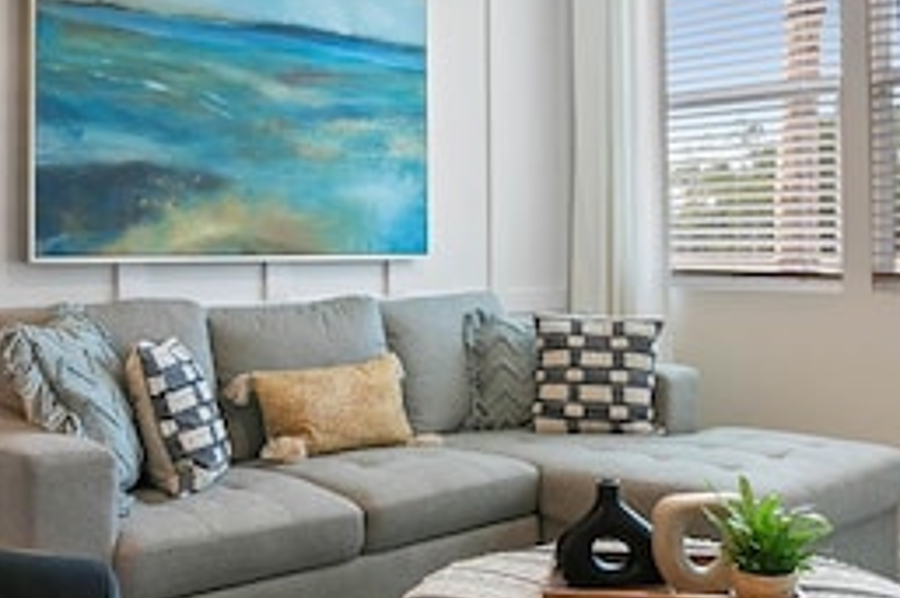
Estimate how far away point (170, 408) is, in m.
3.03
